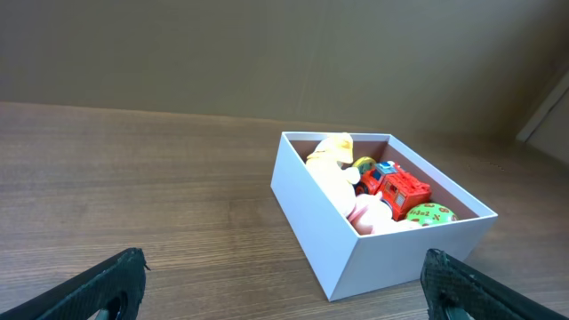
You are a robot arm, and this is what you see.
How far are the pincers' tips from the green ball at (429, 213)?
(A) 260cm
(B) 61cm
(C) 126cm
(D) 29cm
(D) 29cm
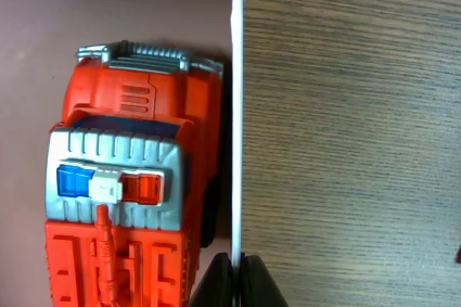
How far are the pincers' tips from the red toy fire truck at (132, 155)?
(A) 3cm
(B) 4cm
(B) 4cm
